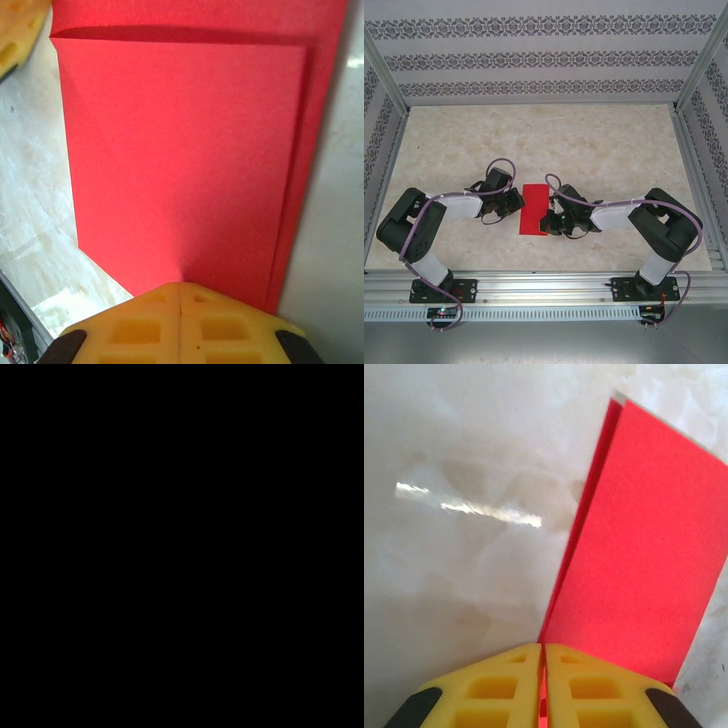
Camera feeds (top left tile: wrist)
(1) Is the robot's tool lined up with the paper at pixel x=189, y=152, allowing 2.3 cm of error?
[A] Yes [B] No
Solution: B
